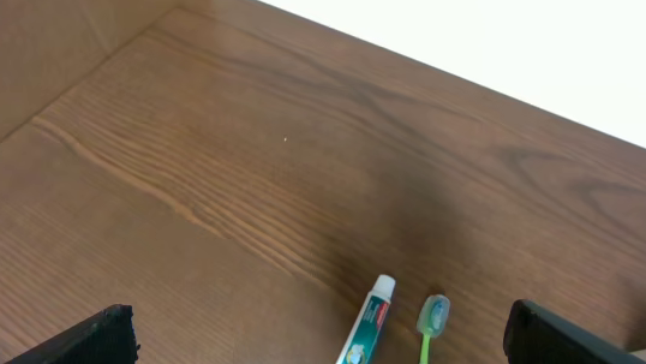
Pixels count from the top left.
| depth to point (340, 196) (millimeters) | 424 |
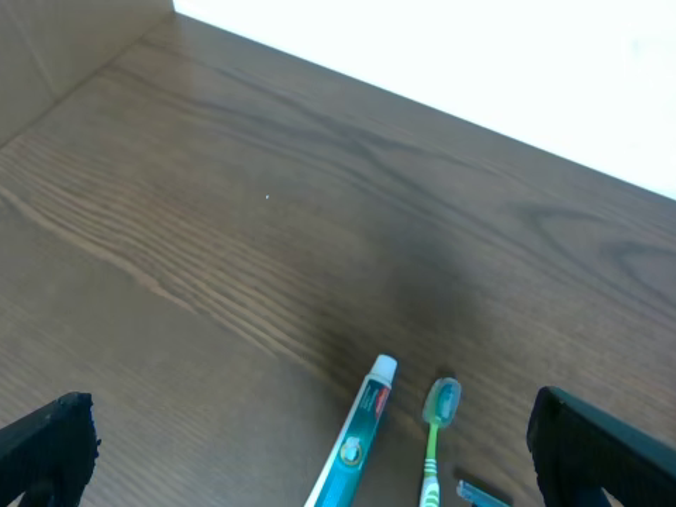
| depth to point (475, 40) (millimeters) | 467 |
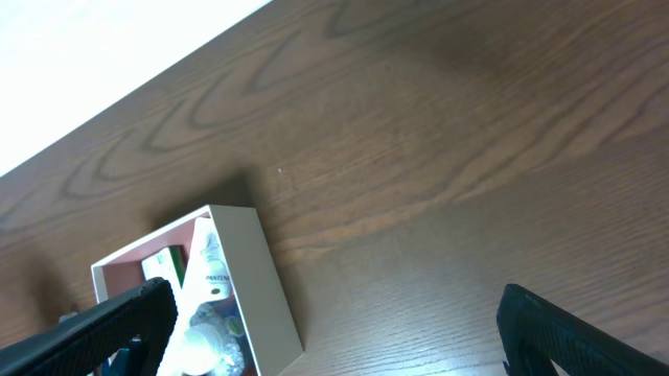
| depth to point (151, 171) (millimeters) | 513 |
